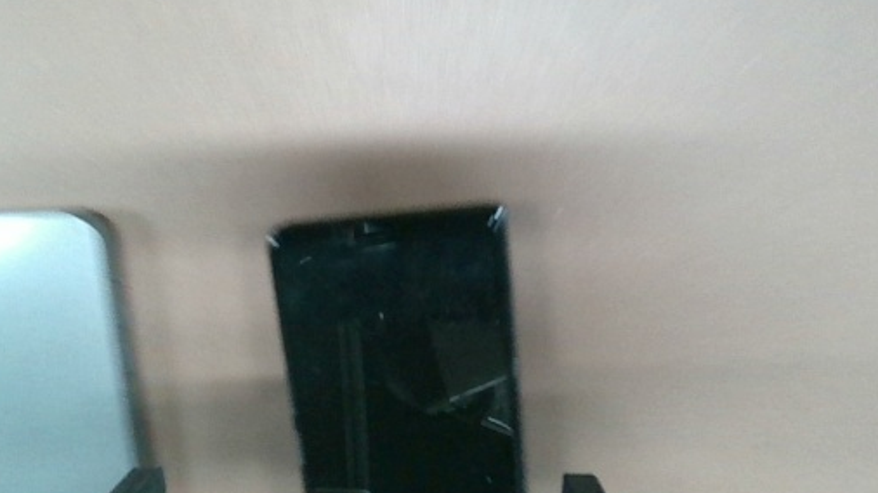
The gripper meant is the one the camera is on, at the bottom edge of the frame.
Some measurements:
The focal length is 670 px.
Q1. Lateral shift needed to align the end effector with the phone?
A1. right: 0.9 centimetres

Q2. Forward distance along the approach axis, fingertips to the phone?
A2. 3.9 centimetres

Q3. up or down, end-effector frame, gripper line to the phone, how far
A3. up: 0.3 centimetres

